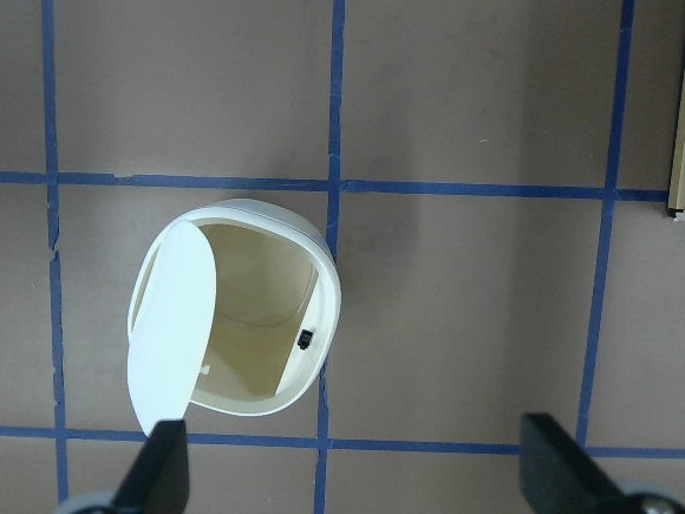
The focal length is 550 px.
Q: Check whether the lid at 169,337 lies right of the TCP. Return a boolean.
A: false
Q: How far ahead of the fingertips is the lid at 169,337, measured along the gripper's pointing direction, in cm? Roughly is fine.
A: 14
